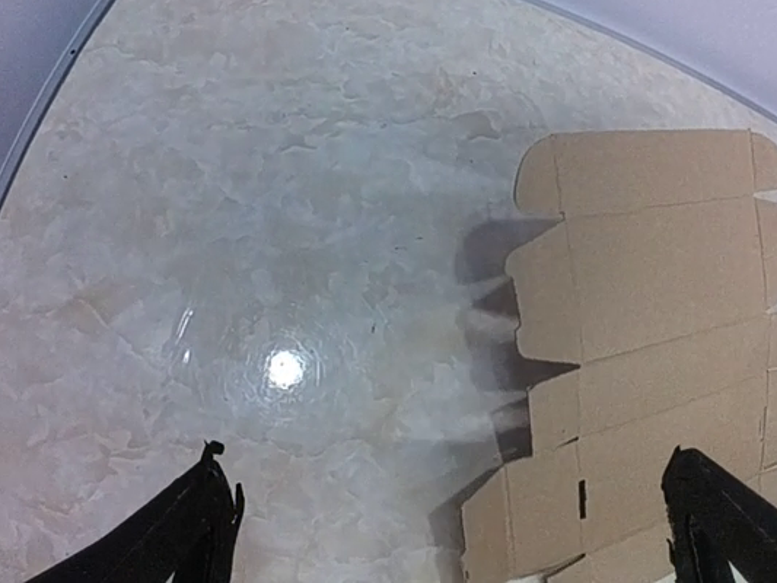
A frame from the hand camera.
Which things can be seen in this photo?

Unfolded cardboard, marbled surface, black gripper fingers

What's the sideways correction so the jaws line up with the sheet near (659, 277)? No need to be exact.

right by 13 cm

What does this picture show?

A flattened, unfolded piece of brown cardboard lies on a shiny marble-patterned surface, with two black gripper fingers at the bottom of the view.

